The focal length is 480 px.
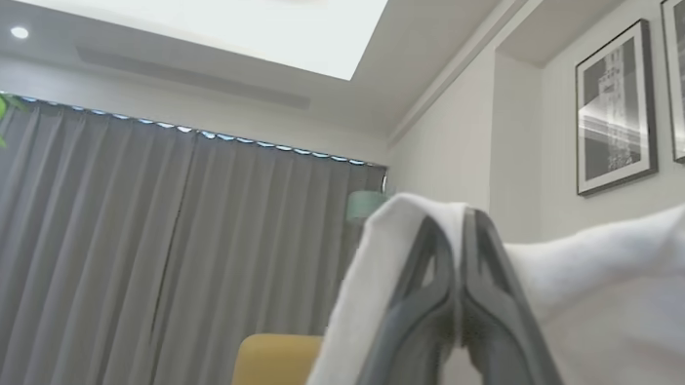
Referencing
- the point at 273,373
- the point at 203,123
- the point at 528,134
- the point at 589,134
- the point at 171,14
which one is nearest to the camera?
the point at 589,134

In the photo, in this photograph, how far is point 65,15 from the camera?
330.5 centimetres

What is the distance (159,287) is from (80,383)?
728mm

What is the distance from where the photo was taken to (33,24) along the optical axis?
348.0 centimetres

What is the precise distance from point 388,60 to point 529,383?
312.3 centimetres

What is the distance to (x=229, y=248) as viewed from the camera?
382.4cm

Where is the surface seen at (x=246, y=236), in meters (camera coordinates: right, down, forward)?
(-0.700, 0.330, 3.860)

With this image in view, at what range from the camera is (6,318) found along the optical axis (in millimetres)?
3480

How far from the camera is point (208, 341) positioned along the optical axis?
3647mm

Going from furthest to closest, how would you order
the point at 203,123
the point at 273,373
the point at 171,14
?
1. the point at 203,123
2. the point at 171,14
3. the point at 273,373

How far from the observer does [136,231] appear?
374.7 cm

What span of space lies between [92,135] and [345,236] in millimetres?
1951

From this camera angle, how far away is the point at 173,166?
152.99 inches

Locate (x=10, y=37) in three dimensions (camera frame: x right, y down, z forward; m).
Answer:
(-2.218, -1.057, 3.691)

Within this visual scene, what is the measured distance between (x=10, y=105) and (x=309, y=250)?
7.484ft

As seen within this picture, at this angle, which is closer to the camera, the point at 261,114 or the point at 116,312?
the point at 116,312

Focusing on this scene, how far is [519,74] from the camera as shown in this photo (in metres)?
2.321

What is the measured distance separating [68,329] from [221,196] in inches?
49.92

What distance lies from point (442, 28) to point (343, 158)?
172.0 centimetres

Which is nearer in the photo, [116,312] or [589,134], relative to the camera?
[589,134]

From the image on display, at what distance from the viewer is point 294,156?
4.096 metres

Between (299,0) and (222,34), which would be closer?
(299,0)

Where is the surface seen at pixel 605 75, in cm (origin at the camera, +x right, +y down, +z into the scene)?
(106.1, -48.3, 176.7)
